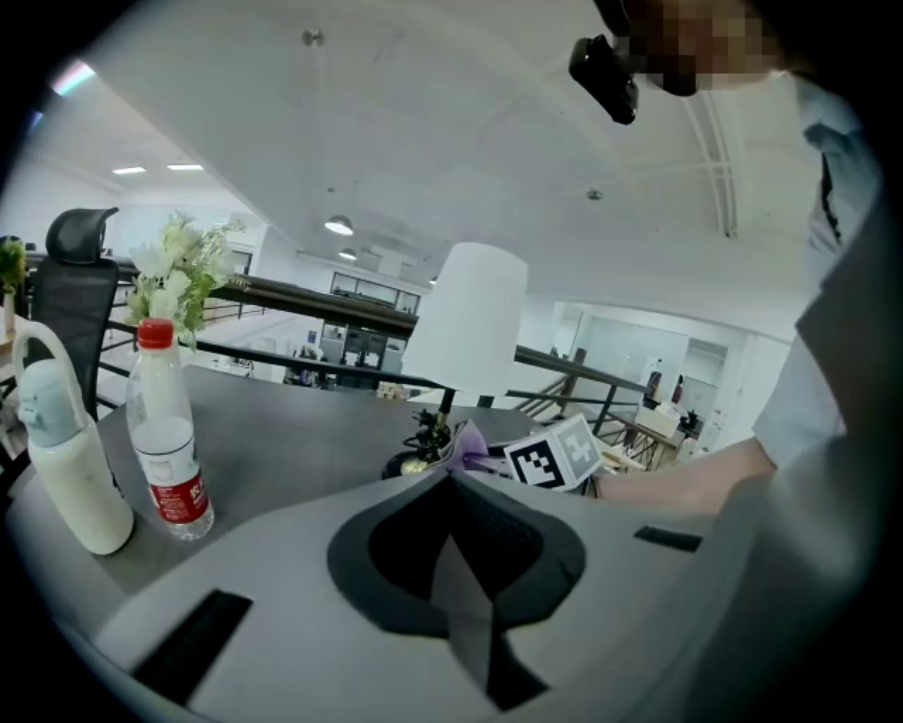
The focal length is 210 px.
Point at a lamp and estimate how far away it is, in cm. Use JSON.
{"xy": [464, 326], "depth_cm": 23.9}
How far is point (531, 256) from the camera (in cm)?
421.3
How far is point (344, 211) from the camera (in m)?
3.90
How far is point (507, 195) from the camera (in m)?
2.96
